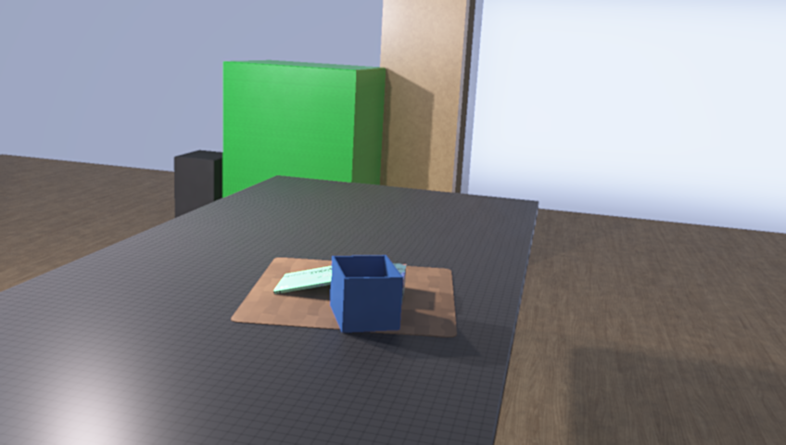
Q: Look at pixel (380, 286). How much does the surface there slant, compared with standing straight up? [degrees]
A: Roughly 0 deg.
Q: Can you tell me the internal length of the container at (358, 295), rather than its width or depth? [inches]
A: Roughly 3.8 inches.
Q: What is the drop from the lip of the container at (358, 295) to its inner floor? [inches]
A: Roughly 2.9 inches.
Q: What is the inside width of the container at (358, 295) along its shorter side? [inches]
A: Roughly 2.9 inches.
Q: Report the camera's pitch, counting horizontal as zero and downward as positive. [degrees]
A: Roughly 14 deg.
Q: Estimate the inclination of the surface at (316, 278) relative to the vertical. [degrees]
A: Roughly 76 deg.
